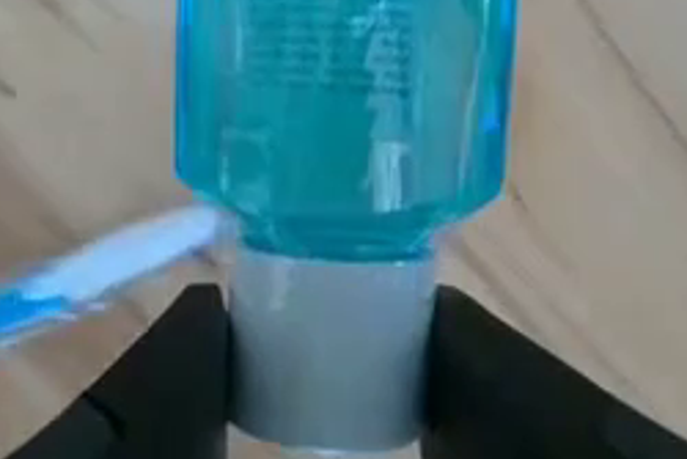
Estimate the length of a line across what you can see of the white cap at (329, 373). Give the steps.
Physical span: about 1.9 cm
Edge pixels: (326, 448), (334, 262)
Apparent span = sqrt((334 - 326)^2 + (448 - 262)^2) = 186 px
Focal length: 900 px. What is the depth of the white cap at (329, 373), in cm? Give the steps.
Depth = focal length * physical span / apparent span = 900 * 1.9 / 186 = 9.2 cm
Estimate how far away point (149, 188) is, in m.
0.257
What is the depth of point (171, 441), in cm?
6.7
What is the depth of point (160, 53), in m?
0.254
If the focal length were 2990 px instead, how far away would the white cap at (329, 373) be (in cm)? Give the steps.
Depth = focal length * physical span / apparent span = 2990 * 1.9 / 186 = 30.5 cm
